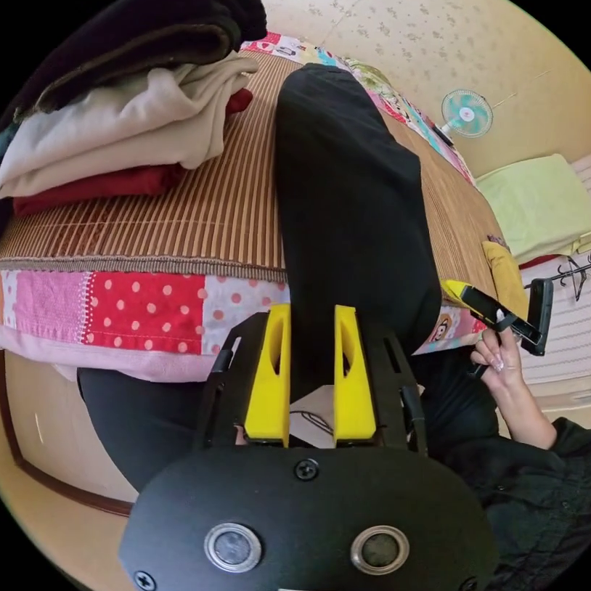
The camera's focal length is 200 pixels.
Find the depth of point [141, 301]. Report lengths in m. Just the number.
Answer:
0.14
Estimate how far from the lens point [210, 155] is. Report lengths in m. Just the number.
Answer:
0.14
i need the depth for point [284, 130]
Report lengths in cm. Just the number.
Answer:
25
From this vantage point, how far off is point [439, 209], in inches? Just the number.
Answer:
17
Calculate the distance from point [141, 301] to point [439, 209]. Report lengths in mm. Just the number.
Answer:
641
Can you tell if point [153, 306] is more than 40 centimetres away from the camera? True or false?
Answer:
False
